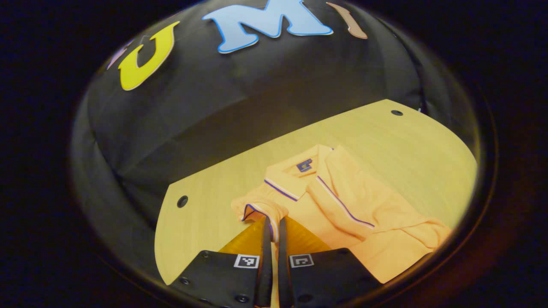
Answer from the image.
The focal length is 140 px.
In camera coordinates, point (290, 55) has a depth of 28.7 centimeters.
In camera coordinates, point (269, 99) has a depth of 39.4 centimeters.
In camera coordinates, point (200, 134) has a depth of 40.5 centimeters.
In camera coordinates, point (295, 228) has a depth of 11.3 centimeters.
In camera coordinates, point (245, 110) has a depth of 40.0 centimeters.
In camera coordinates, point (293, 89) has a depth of 37.8 centimeters.
